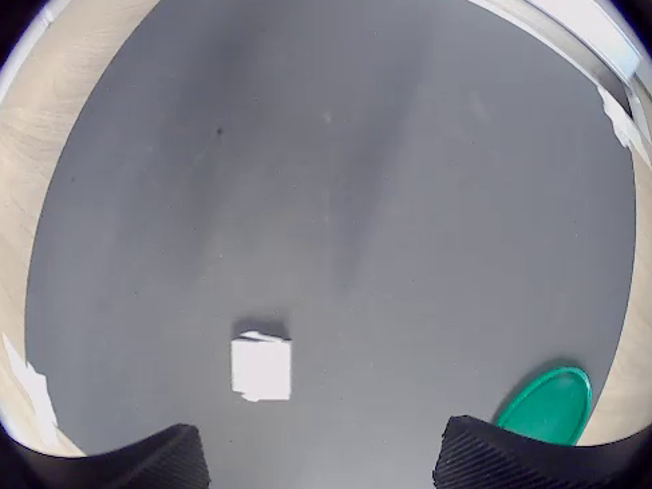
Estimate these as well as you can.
A string stretched from the spot at <158, 142> to the spot at <403, 326> would measure six inches.
The segment joining the spot at <552, 209> and the spot at <51, 273> has a length of eleven inches.
Measured in 3D, the distance from the spot at <55, 225> to the spot at <118, 197> is two inches.
From where the picture was taken, the spot at <118, 197> is about six inches away.
The estimated depth of the spot at <55, 225> from the camera is six inches.
The camera is separated from the spot at <552, 209> by seven inches.
From the viewpoint of this photo, the spot at <403, 326> is six inches away.
The depth of the spot at <479, 58> is seven inches.
